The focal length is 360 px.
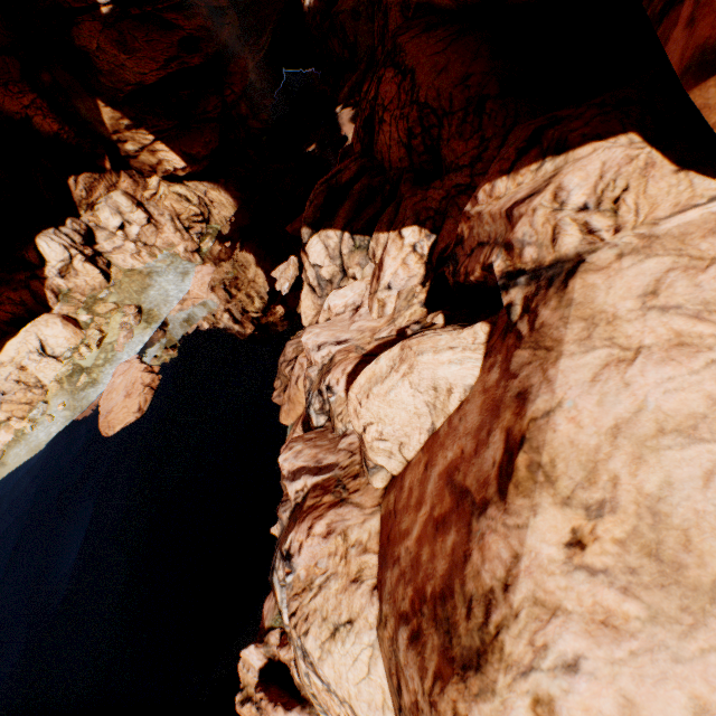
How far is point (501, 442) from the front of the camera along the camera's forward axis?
162 inches

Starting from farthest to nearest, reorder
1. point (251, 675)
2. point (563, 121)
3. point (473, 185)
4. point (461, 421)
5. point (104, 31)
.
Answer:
1. point (104, 31)
2. point (251, 675)
3. point (473, 185)
4. point (563, 121)
5. point (461, 421)

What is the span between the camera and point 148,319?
24.8 meters

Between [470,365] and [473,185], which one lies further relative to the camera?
[473,185]

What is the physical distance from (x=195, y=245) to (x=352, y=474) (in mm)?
26304

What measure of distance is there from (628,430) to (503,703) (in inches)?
98.3

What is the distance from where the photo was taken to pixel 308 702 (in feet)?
30.8

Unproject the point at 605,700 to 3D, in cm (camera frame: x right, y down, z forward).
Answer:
(181, 251, 262)

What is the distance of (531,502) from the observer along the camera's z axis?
3396 mm

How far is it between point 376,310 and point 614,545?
29.7 ft

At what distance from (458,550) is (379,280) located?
9.08 meters

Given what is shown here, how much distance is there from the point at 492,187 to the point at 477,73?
556 centimetres

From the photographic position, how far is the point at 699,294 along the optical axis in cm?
364

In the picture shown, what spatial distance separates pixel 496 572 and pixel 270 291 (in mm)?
21240

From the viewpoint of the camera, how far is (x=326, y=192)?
13211 mm

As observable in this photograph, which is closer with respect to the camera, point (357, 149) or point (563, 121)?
point (563, 121)

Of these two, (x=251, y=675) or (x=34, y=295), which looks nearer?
(x=251, y=675)

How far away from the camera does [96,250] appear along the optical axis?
25.6 meters

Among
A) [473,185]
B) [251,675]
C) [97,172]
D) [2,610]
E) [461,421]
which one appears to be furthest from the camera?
[97,172]

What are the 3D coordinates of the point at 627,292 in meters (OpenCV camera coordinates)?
(3.02, -0.73, 4.02)

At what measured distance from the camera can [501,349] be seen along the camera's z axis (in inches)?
198

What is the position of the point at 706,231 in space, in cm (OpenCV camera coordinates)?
(387, -141, 398)

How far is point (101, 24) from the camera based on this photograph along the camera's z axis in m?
21.4
